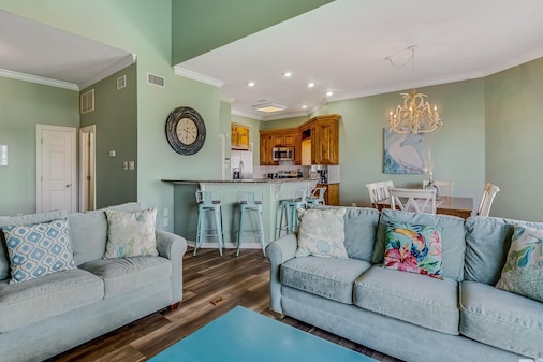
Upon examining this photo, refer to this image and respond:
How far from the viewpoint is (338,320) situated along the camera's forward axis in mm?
2114

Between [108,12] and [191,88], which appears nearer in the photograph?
[108,12]

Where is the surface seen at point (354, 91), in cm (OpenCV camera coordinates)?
(178, -195, 645)

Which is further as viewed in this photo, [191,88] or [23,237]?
[191,88]

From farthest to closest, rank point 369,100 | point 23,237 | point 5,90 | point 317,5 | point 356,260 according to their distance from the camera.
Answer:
point 369,100 > point 5,90 > point 317,5 > point 356,260 > point 23,237

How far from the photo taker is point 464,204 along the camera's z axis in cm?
386

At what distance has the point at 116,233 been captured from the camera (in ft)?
7.89

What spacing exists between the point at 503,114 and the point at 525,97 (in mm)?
396

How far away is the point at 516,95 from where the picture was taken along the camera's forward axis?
15.8 feet

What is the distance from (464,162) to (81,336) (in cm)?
618

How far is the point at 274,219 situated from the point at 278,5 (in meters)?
2.85

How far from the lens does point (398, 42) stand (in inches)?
156

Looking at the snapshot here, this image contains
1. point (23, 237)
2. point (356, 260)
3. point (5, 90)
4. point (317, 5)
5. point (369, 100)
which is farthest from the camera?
point (369, 100)

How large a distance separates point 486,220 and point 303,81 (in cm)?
407

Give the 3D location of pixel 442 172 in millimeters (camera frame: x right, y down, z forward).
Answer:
(3181, -168, 5739)

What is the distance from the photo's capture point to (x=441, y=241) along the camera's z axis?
2278 mm

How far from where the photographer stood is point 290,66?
4.71m

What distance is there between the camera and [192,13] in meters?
4.31

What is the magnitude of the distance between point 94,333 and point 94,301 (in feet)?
0.80

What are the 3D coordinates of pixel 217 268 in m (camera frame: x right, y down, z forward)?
(-0.69, 1.08, 3.56)

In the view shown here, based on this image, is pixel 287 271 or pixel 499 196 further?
pixel 499 196

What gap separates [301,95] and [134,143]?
3.82 m

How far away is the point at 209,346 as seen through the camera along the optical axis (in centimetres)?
137
